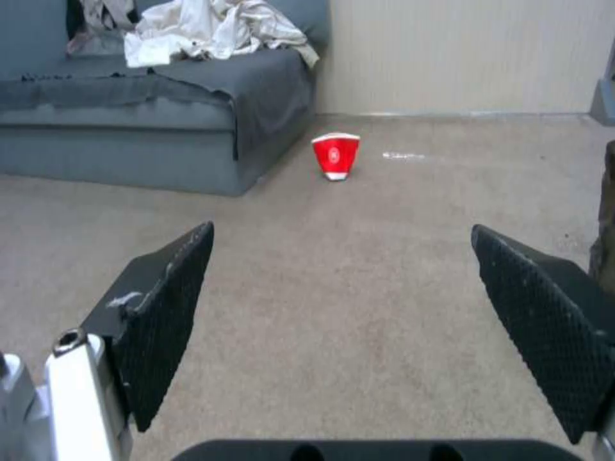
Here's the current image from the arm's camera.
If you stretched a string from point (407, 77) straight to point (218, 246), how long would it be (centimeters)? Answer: approx. 109.0 cm
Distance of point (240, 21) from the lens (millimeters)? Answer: approx. 1162 mm
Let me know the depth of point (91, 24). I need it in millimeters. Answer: approx. 1510 mm
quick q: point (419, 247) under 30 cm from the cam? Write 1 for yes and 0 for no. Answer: 0
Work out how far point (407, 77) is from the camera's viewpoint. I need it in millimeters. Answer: approx. 1417 mm
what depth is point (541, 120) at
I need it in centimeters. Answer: approx. 129.4 cm
